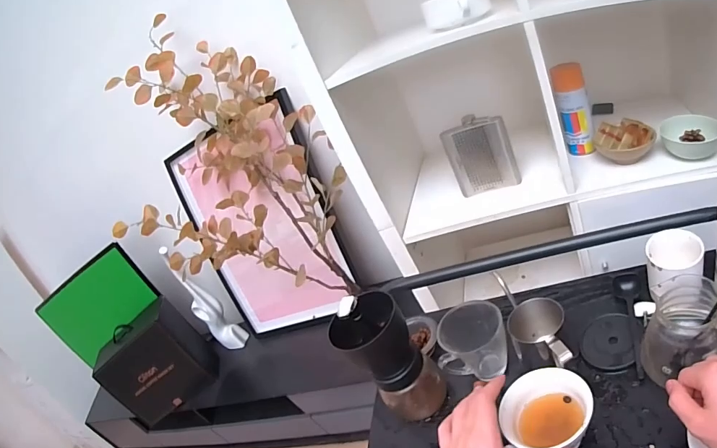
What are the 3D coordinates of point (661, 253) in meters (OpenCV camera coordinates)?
(0.384, 0.028, 0.474)

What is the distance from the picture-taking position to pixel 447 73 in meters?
1.209

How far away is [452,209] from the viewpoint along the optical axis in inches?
36.16

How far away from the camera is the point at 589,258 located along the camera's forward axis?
826mm

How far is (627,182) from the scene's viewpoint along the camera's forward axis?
2.418 ft

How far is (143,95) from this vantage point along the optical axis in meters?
0.929

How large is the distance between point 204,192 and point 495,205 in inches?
35.72

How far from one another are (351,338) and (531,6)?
0.556 metres

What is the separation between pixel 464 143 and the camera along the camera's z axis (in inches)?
33.26

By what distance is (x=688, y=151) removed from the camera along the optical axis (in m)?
0.688

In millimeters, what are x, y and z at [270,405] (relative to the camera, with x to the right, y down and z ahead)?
(-352, 619, 1495)

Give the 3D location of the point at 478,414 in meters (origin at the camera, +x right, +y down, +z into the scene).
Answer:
(0.108, 0.181, 0.384)

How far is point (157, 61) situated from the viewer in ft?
3.242

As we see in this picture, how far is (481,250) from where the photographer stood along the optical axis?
1406 mm
